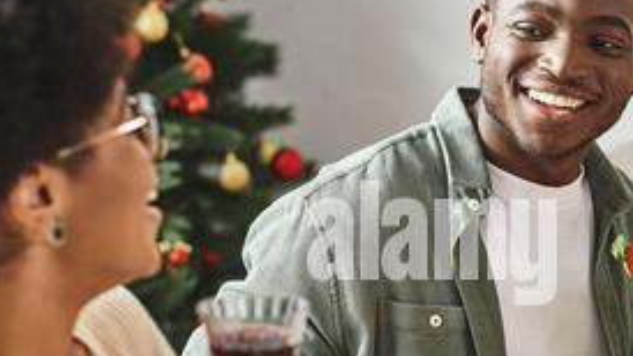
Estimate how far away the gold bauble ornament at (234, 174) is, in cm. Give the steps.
Opposite edges: (232, 152), (232, 192)
Physical size ≈ 10.2 cm
Size in pixels = 192 - 152 = 40 px
Focal length ≈ 1530 px
Depth = focal length * physical size / size in pixels = 1530 * 10.2 / 40 = 390.1 cm
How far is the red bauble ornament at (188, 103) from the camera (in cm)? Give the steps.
Opposite edges: (168, 101), (209, 101)
Physical size ≈ 10.3 cm
Size in pixels = 209 - 168 = 41 px
Depth = focal length * physical size / size in pixels = 1530 * 10.3 / 41 = 384.4 cm
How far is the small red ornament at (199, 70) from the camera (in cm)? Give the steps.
Opposite edges: (197, 52), (197, 84)
Physical size ≈ 8.0 cm
Size in pixels = 84 - 52 = 32 px
Depth = focal length * physical size / size in pixels = 1530 * 8.0 / 32 = 382.5 cm
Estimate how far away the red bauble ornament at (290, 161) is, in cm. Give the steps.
Opposite edges: (270, 163), (305, 163)
Physical size ≈ 9.7 cm
Size in pixels = 305 - 270 = 35 px
Depth = focal length * physical size / size in pixels = 1530 * 9.7 / 35 = 424.0 cm
